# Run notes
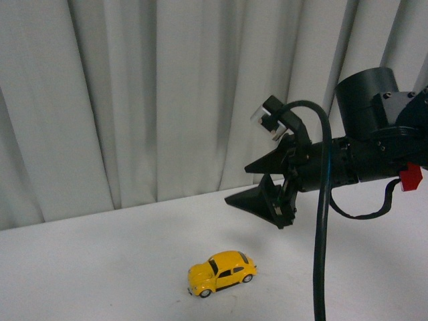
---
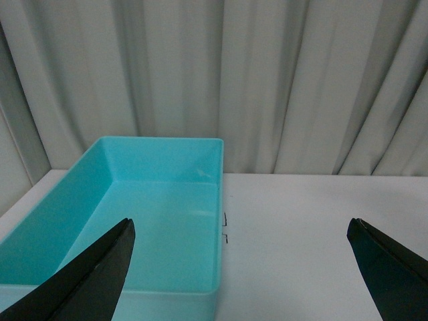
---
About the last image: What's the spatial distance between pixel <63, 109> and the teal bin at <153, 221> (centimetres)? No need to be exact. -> approx. 28 centimeters
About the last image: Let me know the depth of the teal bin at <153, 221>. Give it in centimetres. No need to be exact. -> approx. 46 centimeters
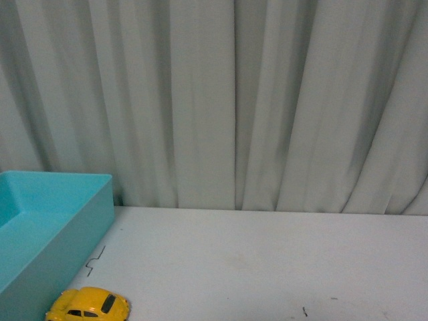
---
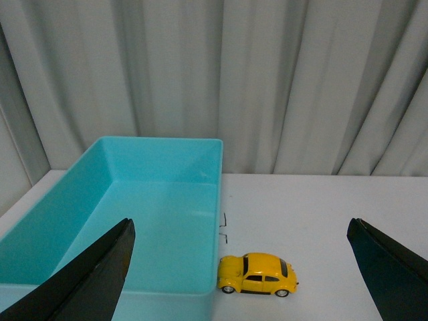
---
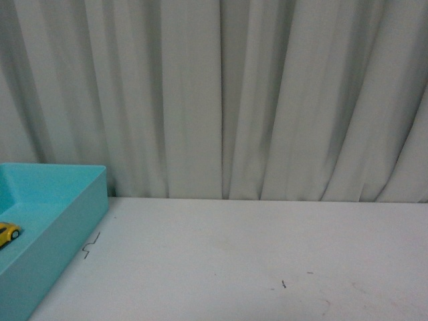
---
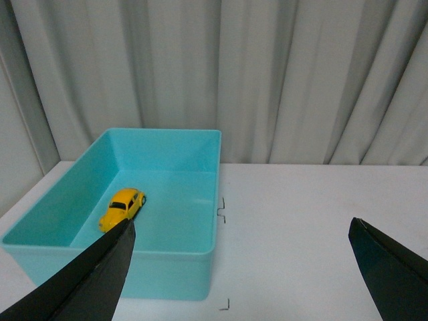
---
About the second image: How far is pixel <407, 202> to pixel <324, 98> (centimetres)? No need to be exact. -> approx. 27 centimeters
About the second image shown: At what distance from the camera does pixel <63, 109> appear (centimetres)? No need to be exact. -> approx. 52 centimeters
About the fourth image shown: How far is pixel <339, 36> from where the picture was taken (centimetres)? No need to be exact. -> approx. 43 centimeters
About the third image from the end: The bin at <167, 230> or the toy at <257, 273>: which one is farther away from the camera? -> the bin
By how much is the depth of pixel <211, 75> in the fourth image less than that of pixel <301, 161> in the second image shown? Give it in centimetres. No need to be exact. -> 10 centimeters
